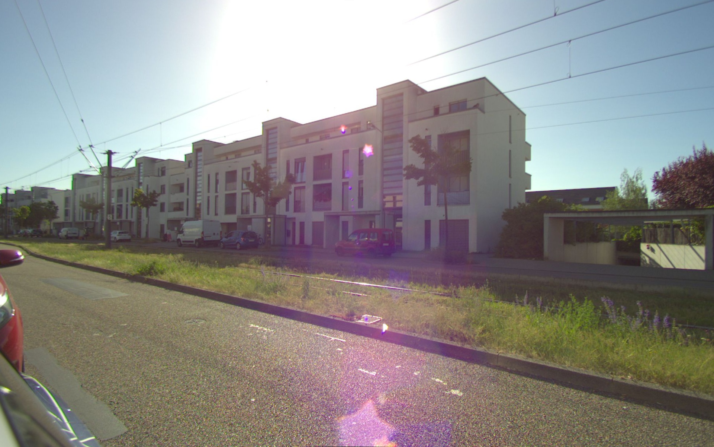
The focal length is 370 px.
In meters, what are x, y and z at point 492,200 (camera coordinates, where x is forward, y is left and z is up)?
(27.72, -10.50, 1.60)

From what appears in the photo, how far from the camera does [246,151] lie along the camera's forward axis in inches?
1830

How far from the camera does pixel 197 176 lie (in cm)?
5118

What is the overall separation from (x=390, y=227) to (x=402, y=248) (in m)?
2.68

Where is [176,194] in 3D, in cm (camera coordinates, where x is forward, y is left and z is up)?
(5962, 2815, 437)

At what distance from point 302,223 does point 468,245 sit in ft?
55.7

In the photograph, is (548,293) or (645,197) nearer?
(548,293)

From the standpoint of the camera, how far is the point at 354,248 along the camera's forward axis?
2245 centimetres

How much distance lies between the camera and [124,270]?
468 inches

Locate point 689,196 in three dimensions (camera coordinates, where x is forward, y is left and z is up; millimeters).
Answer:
(22567, -20560, 1508)

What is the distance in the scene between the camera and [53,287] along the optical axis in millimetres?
9516

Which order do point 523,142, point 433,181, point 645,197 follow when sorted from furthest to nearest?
point 645,197
point 523,142
point 433,181

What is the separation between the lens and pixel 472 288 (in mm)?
9666

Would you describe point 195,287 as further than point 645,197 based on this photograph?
No

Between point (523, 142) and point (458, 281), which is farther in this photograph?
point (523, 142)

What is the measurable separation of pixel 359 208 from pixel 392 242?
10.3 metres

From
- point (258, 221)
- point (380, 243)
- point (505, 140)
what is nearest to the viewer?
point (380, 243)

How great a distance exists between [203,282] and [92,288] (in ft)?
9.90

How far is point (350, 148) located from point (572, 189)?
5336 centimetres

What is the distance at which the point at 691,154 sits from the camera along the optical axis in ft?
83.7

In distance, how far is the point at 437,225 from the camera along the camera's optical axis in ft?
89.7

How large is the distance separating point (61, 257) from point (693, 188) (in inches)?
1365

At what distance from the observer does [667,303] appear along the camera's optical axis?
780 cm
